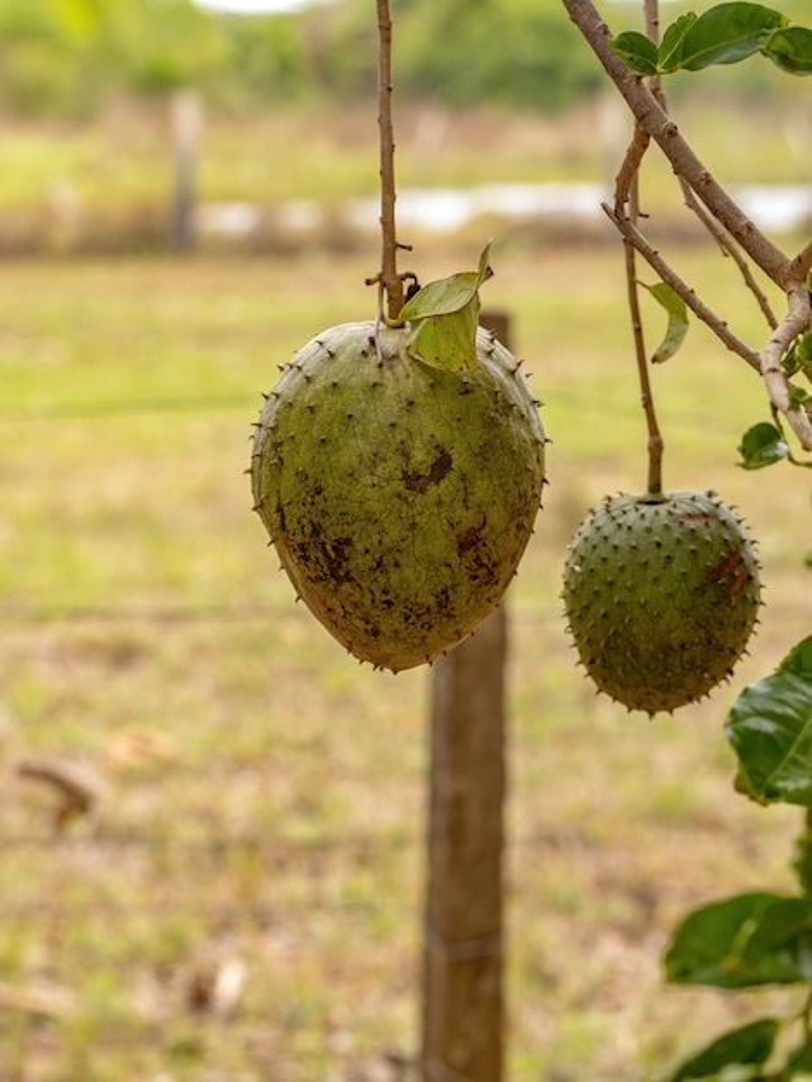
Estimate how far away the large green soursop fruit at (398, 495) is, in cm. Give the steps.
Opposite edges: (396, 329), (396, 672)
Real size: about 17.1 cm
Apparent size = 672 - 329 = 343 px
Focal length: about 3610 px
Distance = focal length * real size / apparent size = 3610 * 17.1 / 343 = 180.0 cm
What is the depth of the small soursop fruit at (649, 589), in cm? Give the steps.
Opposite edges: (671, 490), (671, 713)
Real size: about 12.1 cm
Apparent size = 713 - 490 = 223 px
Distance = focal length * real size / apparent size = 3610 * 12.1 / 223 = 195.9 cm
